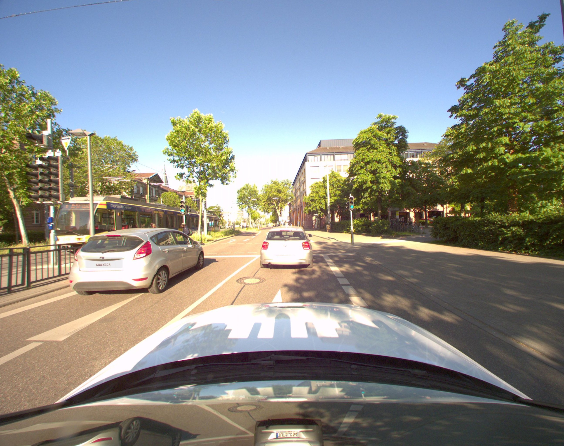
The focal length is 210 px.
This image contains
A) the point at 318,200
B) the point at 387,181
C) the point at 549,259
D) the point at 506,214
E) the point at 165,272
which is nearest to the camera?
the point at 165,272

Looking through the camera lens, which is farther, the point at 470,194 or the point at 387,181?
the point at 470,194

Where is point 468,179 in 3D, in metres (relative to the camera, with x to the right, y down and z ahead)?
(9.89, -2.24, 11.42)

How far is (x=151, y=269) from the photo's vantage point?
4.44 metres

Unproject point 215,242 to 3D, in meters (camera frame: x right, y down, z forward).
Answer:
(-5.96, 1.75, 17.89)

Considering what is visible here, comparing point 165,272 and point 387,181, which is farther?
point 387,181

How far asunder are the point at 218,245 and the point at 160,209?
23.0ft

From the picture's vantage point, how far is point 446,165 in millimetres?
11381

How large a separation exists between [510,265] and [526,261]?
38.8 inches

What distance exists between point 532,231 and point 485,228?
1.57m

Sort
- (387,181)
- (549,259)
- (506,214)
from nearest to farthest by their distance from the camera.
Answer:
(549,259), (506,214), (387,181)

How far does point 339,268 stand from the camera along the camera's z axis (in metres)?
6.96

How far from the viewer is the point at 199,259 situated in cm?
713

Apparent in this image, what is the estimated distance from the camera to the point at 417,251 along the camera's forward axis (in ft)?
32.2

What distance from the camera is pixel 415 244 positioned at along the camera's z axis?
482 inches

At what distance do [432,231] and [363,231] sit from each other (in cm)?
975

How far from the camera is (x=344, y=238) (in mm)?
19196

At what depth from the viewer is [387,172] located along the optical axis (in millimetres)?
19239

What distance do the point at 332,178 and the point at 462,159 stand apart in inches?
1085

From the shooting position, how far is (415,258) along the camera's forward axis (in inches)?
324

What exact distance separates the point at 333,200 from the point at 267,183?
147ft

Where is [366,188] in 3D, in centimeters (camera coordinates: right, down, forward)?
(801, -322, 2103)

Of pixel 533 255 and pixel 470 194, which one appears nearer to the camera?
pixel 533 255
